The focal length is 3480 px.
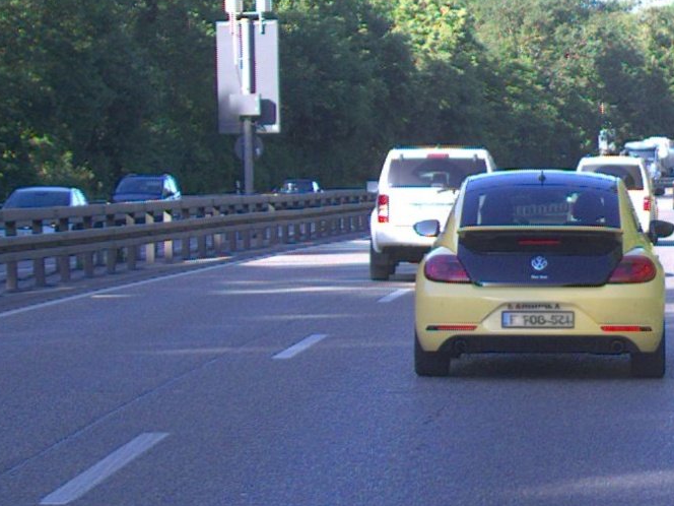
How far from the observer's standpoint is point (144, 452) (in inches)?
702

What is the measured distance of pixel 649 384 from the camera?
23.3 meters

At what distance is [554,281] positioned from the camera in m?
23.1

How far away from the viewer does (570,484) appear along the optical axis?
16196 millimetres

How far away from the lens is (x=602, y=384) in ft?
77.0

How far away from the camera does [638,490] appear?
16020mm

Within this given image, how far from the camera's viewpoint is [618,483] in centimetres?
1628

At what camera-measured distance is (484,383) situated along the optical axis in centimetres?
2318

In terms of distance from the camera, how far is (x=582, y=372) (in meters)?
24.8
